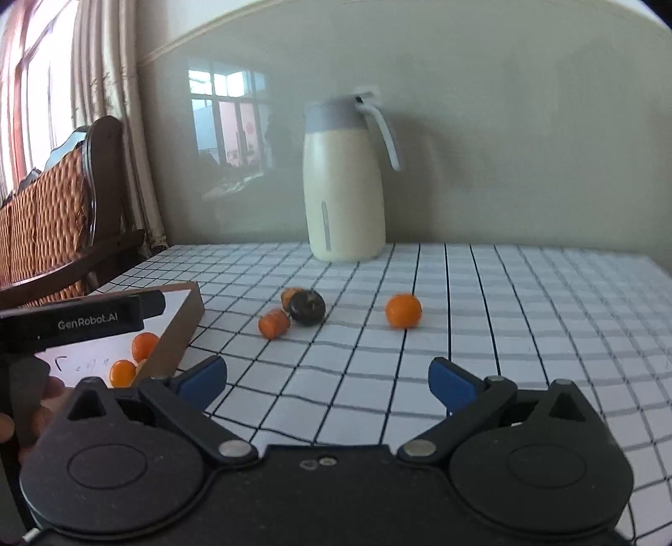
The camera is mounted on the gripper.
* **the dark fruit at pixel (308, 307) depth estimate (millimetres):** 343
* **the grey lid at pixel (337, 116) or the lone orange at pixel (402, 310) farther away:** grey lid
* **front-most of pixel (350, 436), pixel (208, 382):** pixel (208, 382)
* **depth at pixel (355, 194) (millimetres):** 461
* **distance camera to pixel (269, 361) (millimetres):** 302
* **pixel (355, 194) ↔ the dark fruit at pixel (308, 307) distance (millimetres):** 210
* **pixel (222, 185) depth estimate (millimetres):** 677
